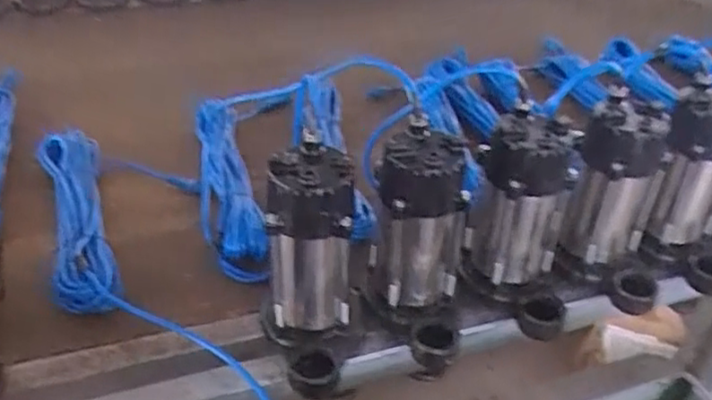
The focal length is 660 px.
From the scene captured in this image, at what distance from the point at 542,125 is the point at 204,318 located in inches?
18.40

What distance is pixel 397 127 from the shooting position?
74.2 cm

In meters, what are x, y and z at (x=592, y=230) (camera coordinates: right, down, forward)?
(0.291, 0.038, 0.814)

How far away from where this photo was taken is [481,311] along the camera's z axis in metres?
0.83

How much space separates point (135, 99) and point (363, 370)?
0.70 meters

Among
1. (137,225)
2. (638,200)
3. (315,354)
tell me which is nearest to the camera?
(315,354)

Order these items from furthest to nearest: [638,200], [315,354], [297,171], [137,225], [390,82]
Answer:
1. [390,82]
2. [137,225]
3. [638,200]
4. [315,354]
5. [297,171]

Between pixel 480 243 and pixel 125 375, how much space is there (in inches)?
17.84

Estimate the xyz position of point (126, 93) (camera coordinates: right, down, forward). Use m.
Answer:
(-0.424, -0.197, 1.222)

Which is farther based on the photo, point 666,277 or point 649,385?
point 666,277

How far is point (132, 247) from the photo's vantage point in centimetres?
92.7

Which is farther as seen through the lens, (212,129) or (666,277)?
(212,129)

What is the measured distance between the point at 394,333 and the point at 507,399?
0.15 m

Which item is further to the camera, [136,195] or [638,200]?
[136,195]

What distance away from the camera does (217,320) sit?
0.79 m

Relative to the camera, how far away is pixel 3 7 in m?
1.28

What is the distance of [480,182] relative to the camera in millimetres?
792

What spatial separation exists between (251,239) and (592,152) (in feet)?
1.44

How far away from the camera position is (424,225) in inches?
27.52

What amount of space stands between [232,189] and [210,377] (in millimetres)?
279

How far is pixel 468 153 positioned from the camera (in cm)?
70.9

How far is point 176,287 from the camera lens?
33.96 inches

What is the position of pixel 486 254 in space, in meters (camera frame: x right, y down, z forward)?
(0.168, 0.070, 0.851)
